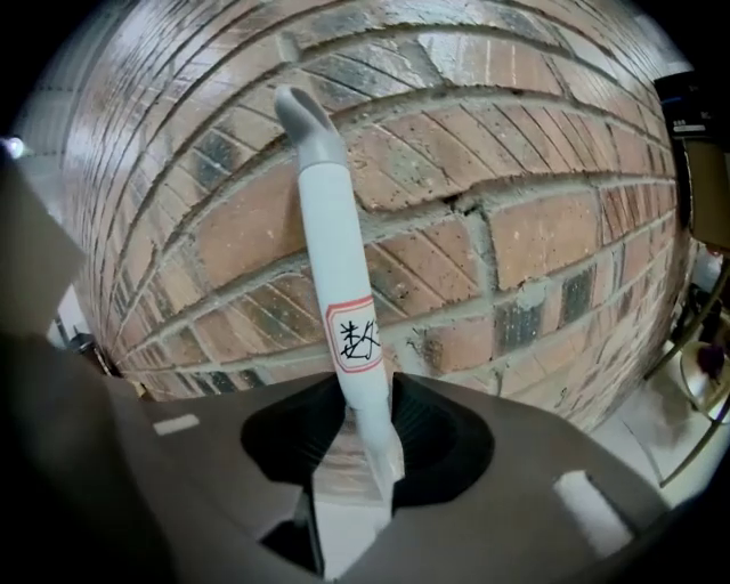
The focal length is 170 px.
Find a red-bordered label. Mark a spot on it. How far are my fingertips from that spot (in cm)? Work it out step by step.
Where the fingertips would meet: at (356, 371), depth ≈ 10.7 cm
Red-bordered label: at (354, 333), depth ≈ 7.0 cm
Ahead = object depth - fingertip depth = 7.0 - 10.7 = -3.7 cm
Right of the fingertips ≈ 0.2 cm
Down from the fingertips ≈ -3.5 cm
Straight-line distance = √(ahead² + right² + down²) = √((-3.7)² + 0.2² + (-3.5)²) = 5.1 cm
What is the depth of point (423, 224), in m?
0.080
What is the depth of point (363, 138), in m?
0.069
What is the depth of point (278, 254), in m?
0.091
